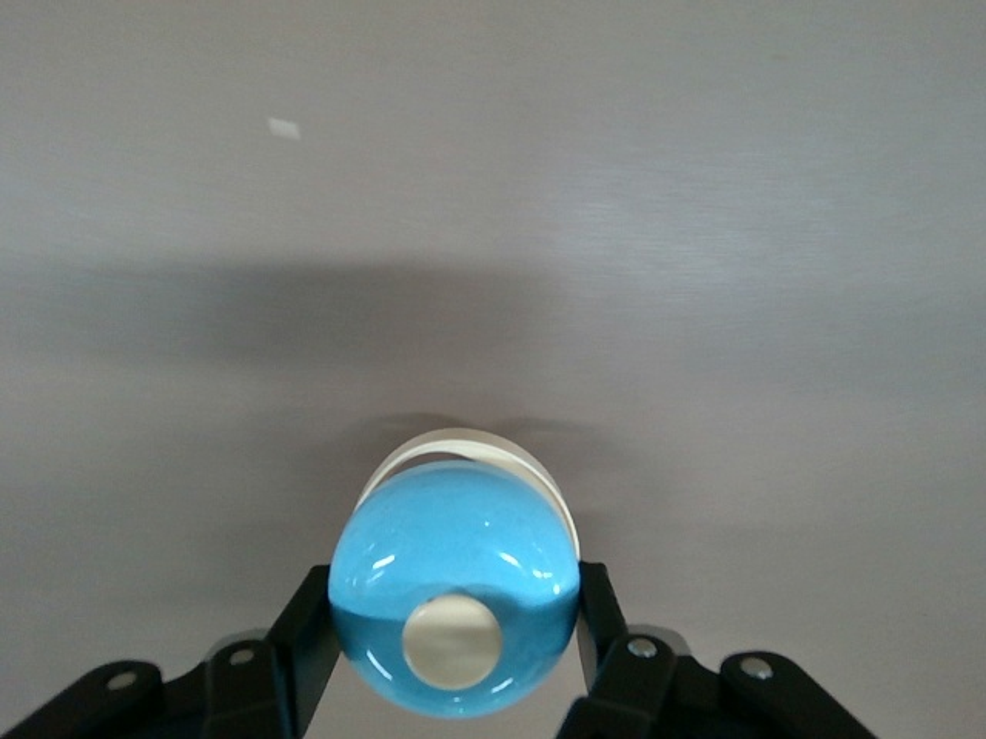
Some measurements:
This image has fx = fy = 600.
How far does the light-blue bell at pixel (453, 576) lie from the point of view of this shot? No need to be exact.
It's 12 cm away.

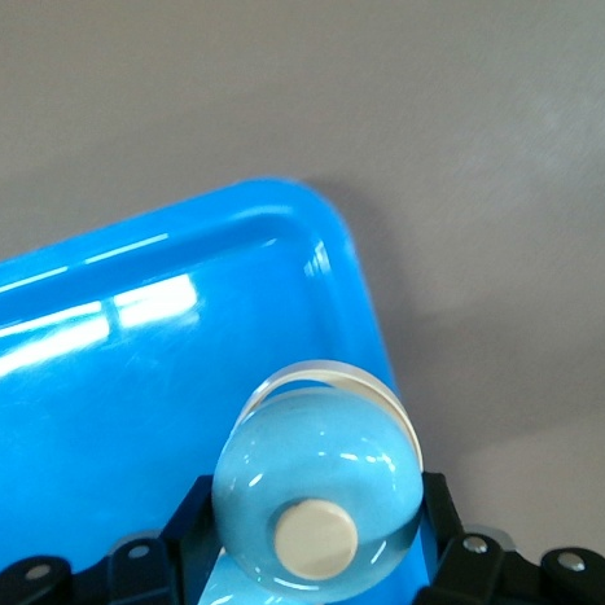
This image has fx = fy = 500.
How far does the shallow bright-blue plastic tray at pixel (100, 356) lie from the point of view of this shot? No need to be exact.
It's 25 cm away.

